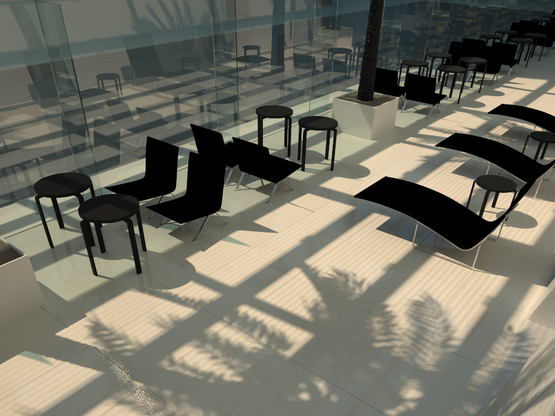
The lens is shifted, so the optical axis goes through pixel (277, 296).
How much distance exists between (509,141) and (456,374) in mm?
7250

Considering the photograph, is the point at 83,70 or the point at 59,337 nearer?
the point at 59,337

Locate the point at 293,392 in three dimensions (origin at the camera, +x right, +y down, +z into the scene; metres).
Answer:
(0.15, 0.88, 4.30)

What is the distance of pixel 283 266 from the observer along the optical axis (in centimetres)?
593

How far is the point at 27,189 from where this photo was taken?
631 centimetres

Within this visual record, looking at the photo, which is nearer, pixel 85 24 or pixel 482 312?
pixel 482 312

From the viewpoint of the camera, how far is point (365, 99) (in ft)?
32.0

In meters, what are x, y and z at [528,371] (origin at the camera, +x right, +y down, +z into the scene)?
(1.52, 0.46, 2.86)

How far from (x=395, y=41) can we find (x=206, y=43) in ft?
19.3

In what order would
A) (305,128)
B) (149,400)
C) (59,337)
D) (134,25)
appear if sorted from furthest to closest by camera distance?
(305,128), (134,25), (59,337), (149,400)

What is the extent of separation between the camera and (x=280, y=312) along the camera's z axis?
5.21m

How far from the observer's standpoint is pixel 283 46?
9055mm

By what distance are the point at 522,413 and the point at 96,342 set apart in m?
3.92

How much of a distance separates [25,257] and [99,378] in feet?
5.11

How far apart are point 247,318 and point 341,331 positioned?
1.02 metres

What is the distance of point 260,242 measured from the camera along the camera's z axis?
638cm

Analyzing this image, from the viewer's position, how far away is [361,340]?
4860 mm

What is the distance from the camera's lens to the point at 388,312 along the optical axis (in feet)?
17.2

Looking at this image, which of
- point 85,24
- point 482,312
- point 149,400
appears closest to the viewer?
point 149,400

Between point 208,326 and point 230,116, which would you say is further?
point 230,116

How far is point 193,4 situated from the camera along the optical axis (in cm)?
716

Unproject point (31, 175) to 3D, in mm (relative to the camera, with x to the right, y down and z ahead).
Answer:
(-3273, -1597, 6278)

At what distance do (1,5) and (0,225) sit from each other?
257 centimetres
